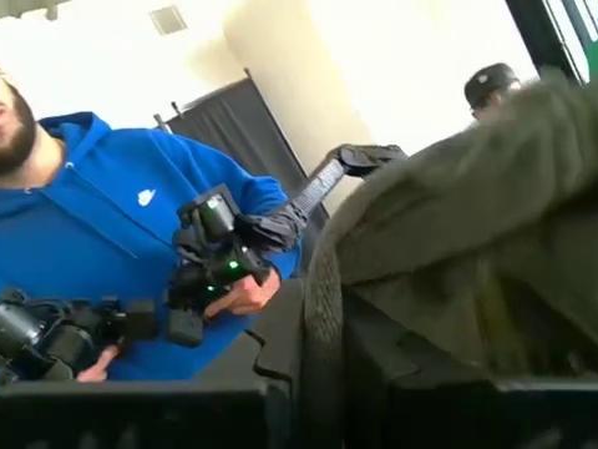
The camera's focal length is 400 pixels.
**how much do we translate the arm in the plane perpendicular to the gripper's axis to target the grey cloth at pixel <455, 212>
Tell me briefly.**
1.8 in to the right and 0.6 in up, roughly.

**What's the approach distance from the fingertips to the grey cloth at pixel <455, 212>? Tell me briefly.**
Looks like 0.9 in.

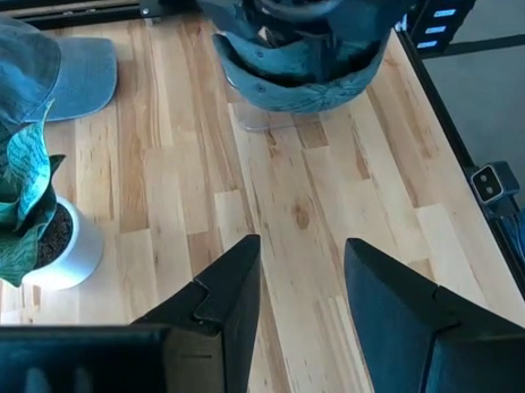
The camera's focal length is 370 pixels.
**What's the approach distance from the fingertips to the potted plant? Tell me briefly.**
Looks like 7.9 in.

